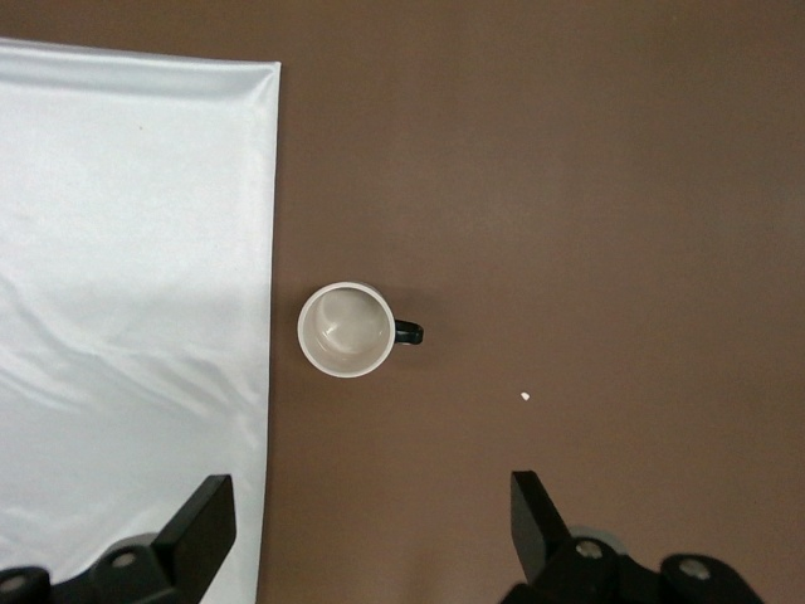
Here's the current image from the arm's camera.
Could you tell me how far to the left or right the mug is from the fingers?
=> left 2.0 in
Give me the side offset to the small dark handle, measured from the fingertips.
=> right 0.7 in
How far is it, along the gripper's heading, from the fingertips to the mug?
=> 15.7 in
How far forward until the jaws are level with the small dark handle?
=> 13.1 in
